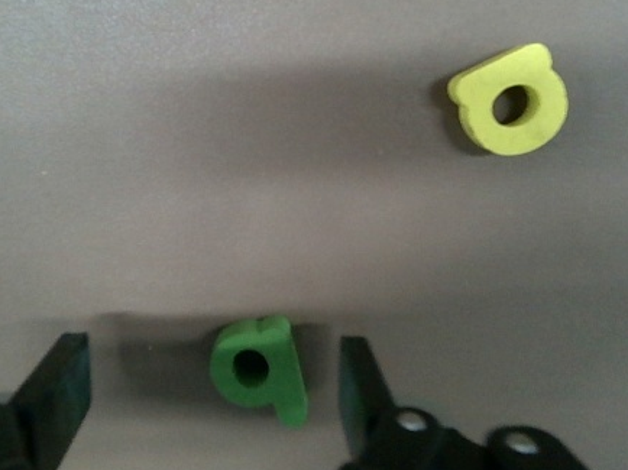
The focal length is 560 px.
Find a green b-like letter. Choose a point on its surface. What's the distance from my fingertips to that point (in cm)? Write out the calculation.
Where the fingertips would meet: at (218, 359), depth ≈ 16.4 cm
Green b-like letter: at (253, 359), depth ≈ 16.4 cm
Forward = object depth - fingertip depth = 16.4 - 16.4 = 0.0 cm
Right of the fingertips ≈ 1.0 cm
Down from the fingertips ≈ 0.0 cm
Total distance = √(forward² + right² + down²) = √(0.0² + 1.0² + 0.0²) = 1.0 cm
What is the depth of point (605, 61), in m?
0.143
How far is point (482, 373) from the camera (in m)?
0.162
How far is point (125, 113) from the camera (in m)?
0.153
